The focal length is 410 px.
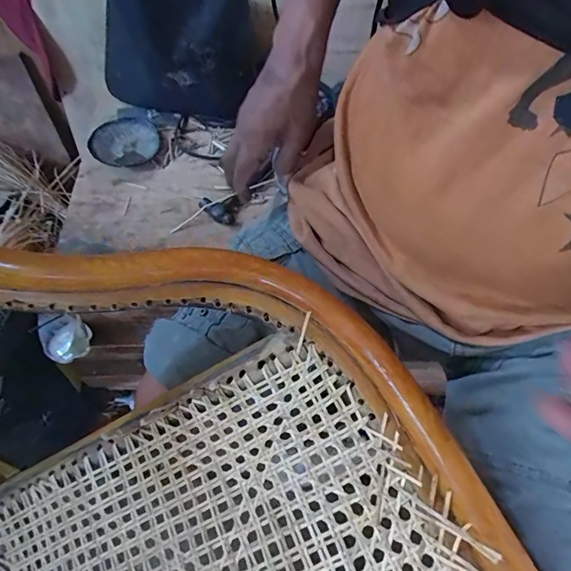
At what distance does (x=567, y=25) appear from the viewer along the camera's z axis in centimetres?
19.2

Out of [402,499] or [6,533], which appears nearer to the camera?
[402,499]

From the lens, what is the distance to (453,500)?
0.25m

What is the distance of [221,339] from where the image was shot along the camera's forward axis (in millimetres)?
370

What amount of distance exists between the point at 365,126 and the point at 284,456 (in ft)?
0.83

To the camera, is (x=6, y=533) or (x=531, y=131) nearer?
(x=531, y=131)

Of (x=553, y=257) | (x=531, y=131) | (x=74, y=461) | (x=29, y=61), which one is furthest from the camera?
(x=29, y=61)

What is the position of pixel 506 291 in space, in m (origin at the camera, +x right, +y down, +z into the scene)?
(0.156, 0.004, 0.287)

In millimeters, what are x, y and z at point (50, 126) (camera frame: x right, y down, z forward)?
(-542, -368, 941)

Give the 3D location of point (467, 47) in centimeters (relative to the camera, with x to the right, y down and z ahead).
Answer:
(9.6, -12.6, 21.6)

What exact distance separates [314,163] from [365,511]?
304 mm

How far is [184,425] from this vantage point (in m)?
0.32

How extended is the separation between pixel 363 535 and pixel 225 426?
12.0 cm

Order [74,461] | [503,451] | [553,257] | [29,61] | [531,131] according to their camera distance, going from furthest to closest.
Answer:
[29,61] > [74,461] > [503,451] > [553,257] > [531,131]

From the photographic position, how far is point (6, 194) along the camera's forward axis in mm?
827

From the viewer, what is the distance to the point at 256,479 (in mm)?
293

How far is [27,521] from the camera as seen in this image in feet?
1.16

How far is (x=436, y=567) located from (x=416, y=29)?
0.31m

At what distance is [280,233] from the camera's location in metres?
0.40

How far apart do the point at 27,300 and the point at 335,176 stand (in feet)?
0.88

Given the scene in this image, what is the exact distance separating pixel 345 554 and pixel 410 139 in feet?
0.89

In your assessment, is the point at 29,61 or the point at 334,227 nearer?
the point at 334,227

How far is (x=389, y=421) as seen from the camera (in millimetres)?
279
